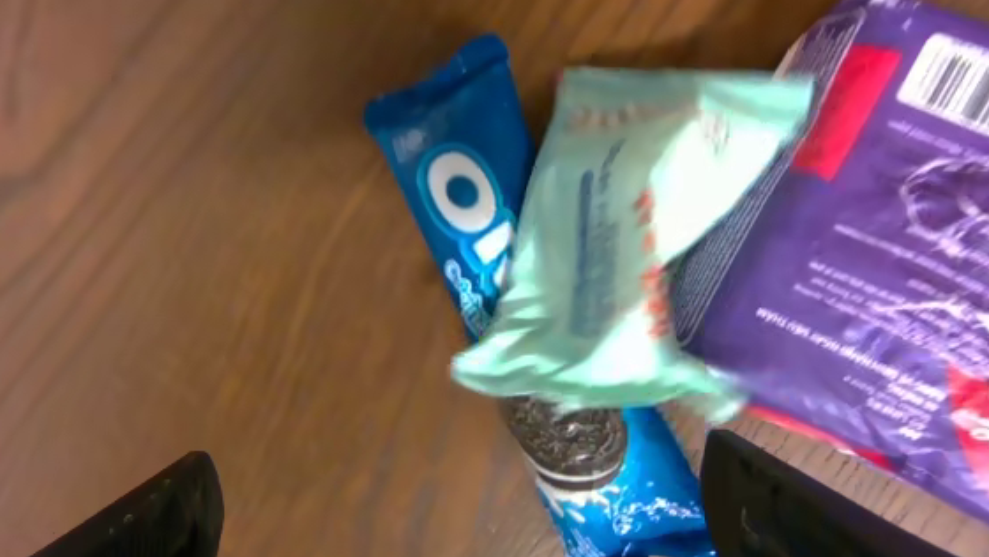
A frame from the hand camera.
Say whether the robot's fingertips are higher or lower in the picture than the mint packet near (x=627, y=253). lower
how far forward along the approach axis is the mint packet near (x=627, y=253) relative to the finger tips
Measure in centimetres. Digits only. 8.2
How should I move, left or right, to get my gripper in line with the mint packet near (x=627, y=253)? right
